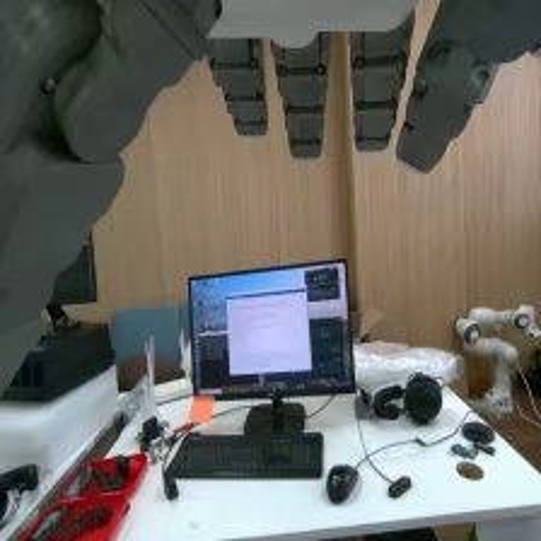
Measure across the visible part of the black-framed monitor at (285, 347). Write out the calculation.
Physical size ≈ 52.1 cm
Edge pixels: (194, 354), (350, 343)
Size in pixels = √((350 - 194)² + (354 - 343)²) = 156 px
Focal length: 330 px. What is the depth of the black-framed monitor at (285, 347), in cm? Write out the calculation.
Depth = focal length × physical size / size in pixels = 330 × 52.1 / 156 = 110.2 cm
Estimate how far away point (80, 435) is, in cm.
111.6
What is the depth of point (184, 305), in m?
2.57
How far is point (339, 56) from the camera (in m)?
2.58
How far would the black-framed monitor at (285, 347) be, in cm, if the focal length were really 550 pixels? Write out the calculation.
Depth = focal length × physical size / size in pixels = 550 × 52.1 / 156 = 183.7 cm
